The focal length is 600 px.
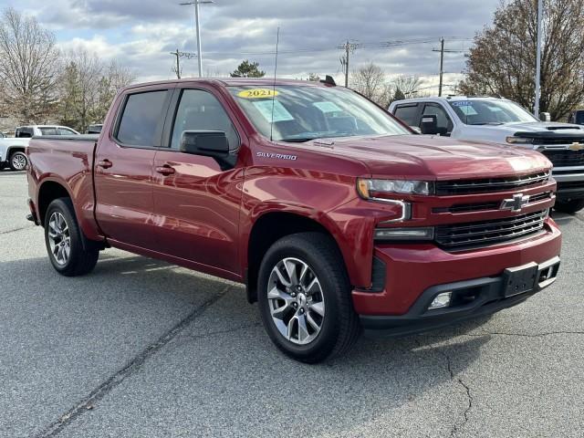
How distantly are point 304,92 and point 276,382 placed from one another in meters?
2.41

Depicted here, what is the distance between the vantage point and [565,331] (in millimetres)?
4441

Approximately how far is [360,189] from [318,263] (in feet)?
1.77

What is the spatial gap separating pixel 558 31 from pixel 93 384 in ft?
105

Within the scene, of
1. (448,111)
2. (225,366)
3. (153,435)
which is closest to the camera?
(153,435)

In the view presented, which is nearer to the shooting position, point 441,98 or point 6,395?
point 6,395

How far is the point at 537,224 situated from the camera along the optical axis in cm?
407

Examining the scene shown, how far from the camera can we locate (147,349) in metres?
4.28

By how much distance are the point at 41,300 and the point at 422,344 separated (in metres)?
3.47

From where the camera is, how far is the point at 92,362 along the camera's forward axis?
4047 millimetres

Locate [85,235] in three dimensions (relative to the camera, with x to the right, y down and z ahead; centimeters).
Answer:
(-208, 17, 608)

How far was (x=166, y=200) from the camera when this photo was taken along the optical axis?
4855 mm

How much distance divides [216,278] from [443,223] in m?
3.24

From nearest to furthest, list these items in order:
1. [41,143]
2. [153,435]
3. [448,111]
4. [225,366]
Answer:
[153,435]
[225,366]
[41,143]
[448,111]

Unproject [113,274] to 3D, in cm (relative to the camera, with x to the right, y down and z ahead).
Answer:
(-193, 60, 655)

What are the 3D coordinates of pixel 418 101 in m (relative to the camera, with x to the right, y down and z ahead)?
(2.36, -2.19, 11.27)

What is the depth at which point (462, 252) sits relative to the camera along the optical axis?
11.5ft

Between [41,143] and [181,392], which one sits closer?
[181,392]

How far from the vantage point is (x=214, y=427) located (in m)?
3.16

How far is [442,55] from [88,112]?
36.8 metres

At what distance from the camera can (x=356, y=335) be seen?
3.74 m

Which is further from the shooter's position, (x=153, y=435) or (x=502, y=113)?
(x=502, y=113)

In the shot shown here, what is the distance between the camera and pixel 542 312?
488 cm
